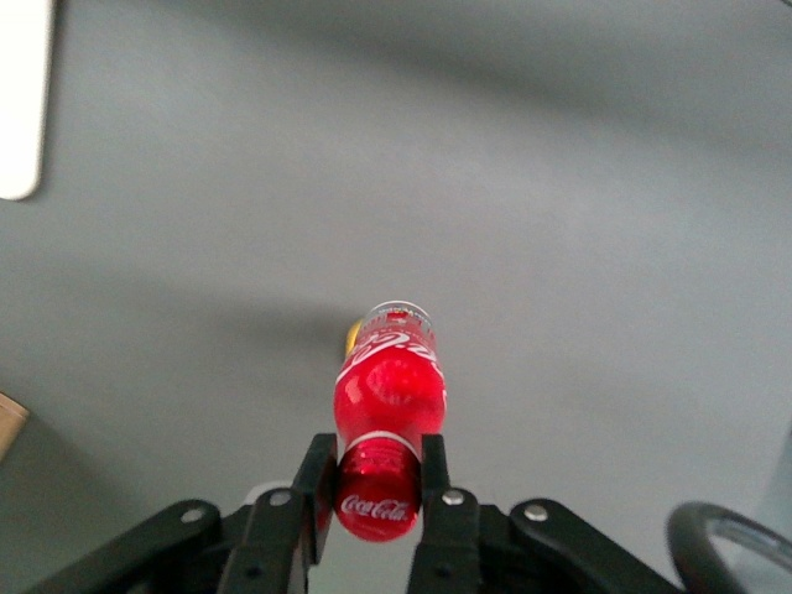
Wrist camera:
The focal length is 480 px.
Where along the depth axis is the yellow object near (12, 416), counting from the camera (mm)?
595 mm from the camera.
